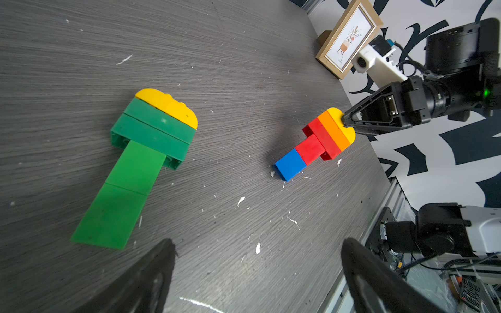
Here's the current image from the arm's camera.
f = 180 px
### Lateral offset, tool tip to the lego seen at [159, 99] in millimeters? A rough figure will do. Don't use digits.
left: ninety-eight millimetres

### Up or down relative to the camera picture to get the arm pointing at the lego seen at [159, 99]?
up

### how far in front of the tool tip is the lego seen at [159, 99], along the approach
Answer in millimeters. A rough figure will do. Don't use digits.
one hundred twenty millimetres

